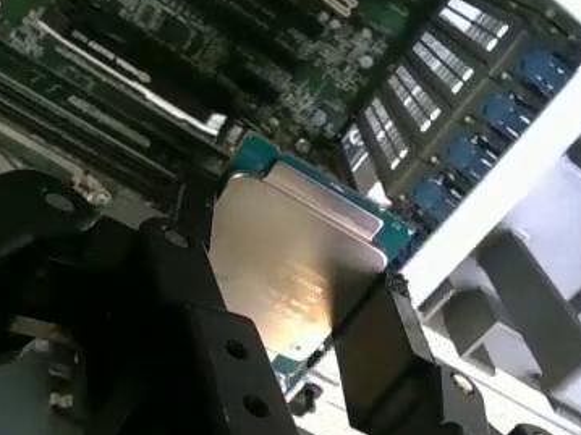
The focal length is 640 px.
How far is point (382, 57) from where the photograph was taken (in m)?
0.357

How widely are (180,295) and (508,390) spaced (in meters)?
0.465

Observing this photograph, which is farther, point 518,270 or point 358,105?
point 518,270

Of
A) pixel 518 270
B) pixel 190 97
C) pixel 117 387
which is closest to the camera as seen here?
pixel 117 387

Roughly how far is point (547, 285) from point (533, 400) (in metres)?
0.179

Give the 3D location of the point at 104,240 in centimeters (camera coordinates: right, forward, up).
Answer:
(-3.2, 10.9, -0.4)

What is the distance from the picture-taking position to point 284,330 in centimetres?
15.7

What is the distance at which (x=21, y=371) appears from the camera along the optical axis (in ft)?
1.320

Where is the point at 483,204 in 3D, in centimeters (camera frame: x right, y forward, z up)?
(6.8, 23.0, 0.4)

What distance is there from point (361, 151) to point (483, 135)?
90mm

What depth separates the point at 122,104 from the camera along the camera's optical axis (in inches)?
14.17

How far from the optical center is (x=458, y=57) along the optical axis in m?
0.287

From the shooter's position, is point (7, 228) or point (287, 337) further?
point (287, 337)

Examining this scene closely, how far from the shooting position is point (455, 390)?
0.114m

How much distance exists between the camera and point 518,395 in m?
0.504

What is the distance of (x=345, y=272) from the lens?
0.496 feet

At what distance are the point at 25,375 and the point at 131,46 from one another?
8.64 inches

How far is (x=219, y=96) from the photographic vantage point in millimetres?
362

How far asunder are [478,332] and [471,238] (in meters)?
0.209

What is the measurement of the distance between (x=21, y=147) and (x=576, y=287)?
376 millimetres

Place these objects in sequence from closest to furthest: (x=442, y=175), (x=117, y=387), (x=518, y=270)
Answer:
(x=117, y=387) → (x=442, y=175) → (x=518, y=270)

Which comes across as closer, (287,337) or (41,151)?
(287,337)

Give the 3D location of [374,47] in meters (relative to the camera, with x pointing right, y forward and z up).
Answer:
(0.045, 0.355, 0.091)
